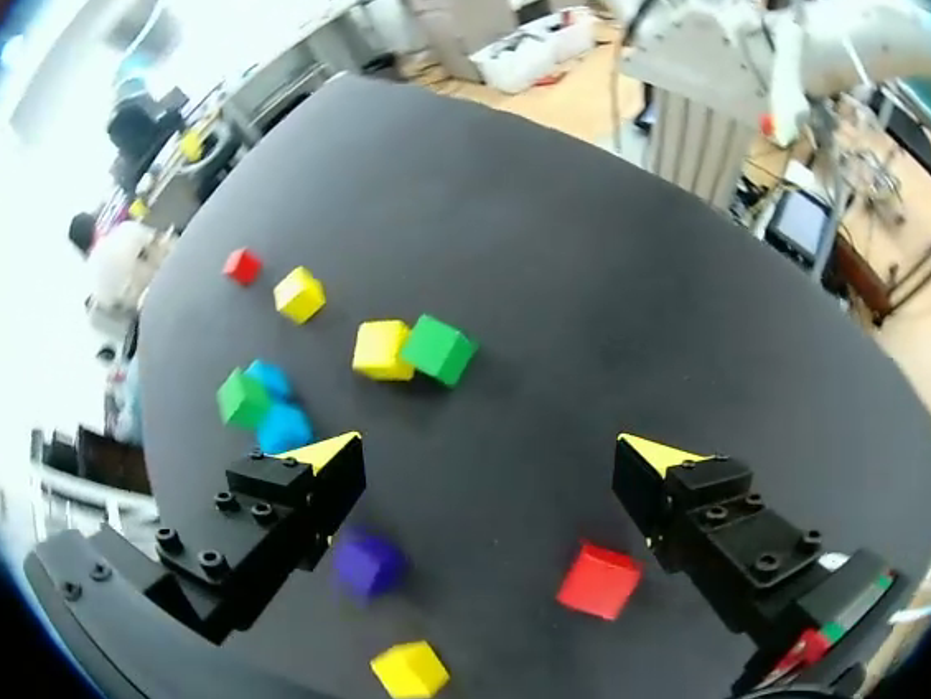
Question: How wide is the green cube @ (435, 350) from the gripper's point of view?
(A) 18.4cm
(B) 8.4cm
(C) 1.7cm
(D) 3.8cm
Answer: (D)

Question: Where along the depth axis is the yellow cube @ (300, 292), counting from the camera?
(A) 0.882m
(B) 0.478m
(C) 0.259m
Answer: (C)

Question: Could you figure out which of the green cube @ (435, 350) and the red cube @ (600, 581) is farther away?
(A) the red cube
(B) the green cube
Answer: (B)

